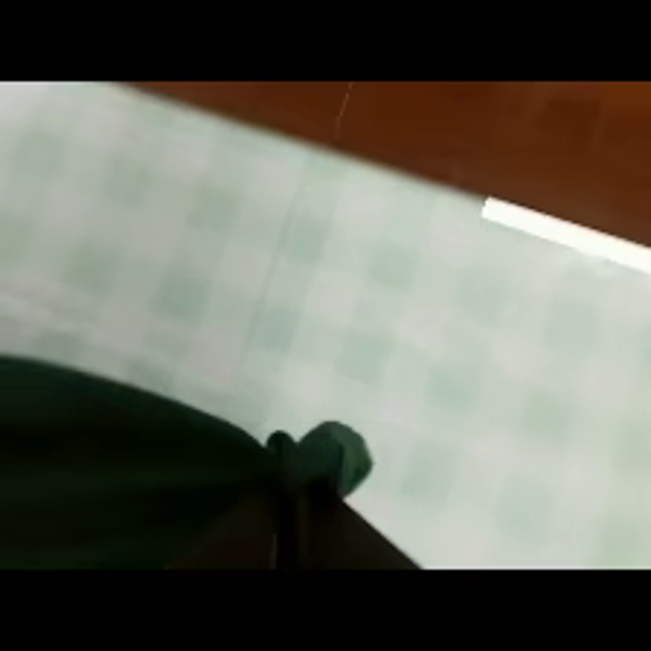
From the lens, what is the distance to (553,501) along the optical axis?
1.701 ft

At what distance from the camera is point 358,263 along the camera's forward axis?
0.556 m

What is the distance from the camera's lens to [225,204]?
564 mm

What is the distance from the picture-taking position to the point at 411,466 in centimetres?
52.3

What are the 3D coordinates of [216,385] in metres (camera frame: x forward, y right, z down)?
(0.536, -0.053, 0.018)

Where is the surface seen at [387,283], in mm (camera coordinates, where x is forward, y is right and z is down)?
(553, 88, -66)

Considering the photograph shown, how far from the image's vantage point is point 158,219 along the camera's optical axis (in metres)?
0.561

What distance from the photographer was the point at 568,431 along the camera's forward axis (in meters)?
0.530

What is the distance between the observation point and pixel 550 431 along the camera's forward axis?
53.0 centimetres

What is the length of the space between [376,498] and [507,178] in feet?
0.990

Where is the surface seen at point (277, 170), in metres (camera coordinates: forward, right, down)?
(0.570, -0.004, -0.165)

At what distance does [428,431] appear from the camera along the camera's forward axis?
1.736 feet

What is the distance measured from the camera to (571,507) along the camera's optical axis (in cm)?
51.8

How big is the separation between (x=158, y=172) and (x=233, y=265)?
105 mm

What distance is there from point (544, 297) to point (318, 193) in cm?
20.8

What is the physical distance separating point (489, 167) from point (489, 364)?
0.180m

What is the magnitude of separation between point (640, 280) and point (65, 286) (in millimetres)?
477

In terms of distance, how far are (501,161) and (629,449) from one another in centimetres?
26.6
